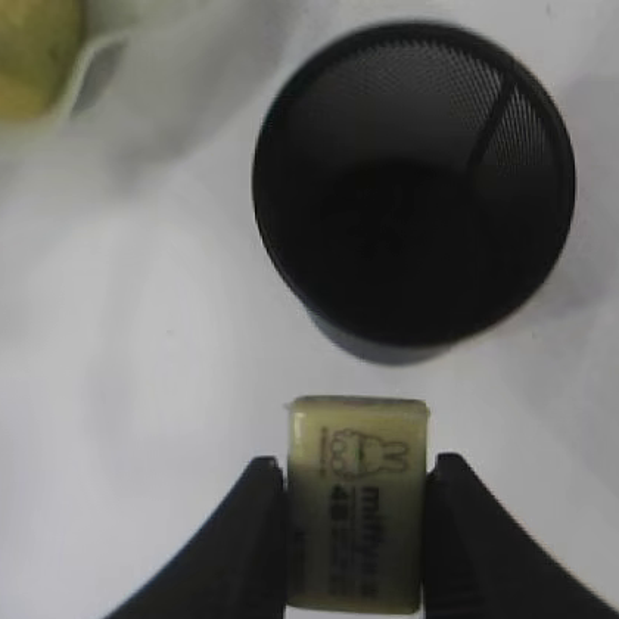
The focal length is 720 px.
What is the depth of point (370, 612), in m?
0.112
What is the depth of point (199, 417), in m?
0.280
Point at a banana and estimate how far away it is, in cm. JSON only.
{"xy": [2, 52], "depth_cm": 22.9}
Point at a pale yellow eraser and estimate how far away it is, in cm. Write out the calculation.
Location: (357, 503)
Endpoints: (352, 612), (359, 397)
Size in pixels = √((359 - 352)² + (612 - 397)²) = 215 px
Actual size ≈ 3.3 cm
Distance from the camera = focal length × actual size / size in pixels = 720 × 3.3 / 215 = 11.1 cm
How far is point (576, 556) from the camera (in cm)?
27.2
